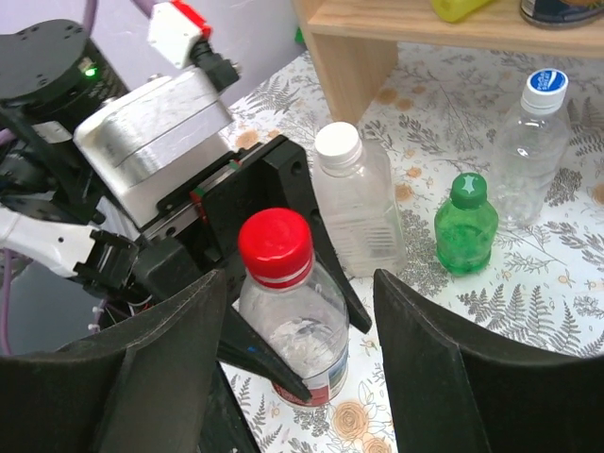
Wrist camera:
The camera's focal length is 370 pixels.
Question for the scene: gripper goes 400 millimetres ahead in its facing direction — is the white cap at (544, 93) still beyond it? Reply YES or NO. NO
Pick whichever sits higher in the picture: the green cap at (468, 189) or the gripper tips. The green cap at (468, 189)
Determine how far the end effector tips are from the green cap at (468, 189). 243 millimetres
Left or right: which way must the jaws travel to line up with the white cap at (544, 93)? Right
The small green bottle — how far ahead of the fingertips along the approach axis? 155 millimetres
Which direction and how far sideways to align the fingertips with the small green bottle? 160 millimetres to the right
